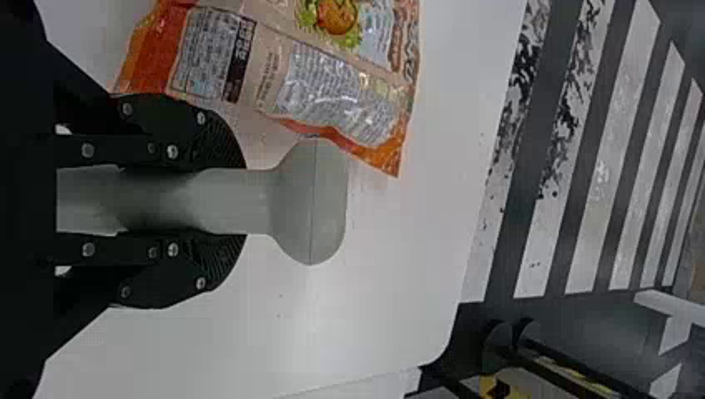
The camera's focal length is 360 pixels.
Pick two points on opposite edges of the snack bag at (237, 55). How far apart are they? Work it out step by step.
True span ≈ 21.4 cm
Edges: (138, 25), (412, 109)
Span in the image = √((412 − 138)² + (109 − 25)²) = 287 px
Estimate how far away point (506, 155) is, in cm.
187.5
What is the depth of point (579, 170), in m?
2.44
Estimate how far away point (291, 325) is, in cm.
35.1
